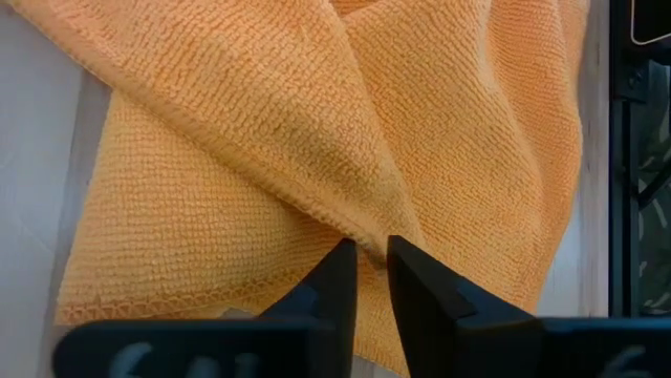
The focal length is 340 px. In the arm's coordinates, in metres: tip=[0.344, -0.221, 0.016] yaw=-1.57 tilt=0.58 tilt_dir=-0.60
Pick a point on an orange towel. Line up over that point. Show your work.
Orange towel: pixel (369, 233)
Spot straight below the gripper: (370, 251)
Gap right in the picture ≈ -0.001 m
Gap up in the picture ≈ 0.005 m
Picture right, in the arm's axes = (cos(yaw), sin(yaw)) = (cos(-1.57), sin(-1.57)) = (0.001, -1.000)
Picture up, in the arm's axes = (-sin(yaw), cos(yaw)) = (1.000, 0.001)
Move = gap right · picture right + gap up · picture up = -0.001 · (0.001, -1.000) + 0.005 · (1.000, 0.001) = (0.005, 0.001) m
New position = tip + move = (0.344, -0.221) + (0.005, 0.001) = (0.349, -0.220) m
Distance to move = √(0.005² + 0.001²) = 0.005 m
Lined up before the move (within 0.02 m)? 0.005 < 0.02, so yes
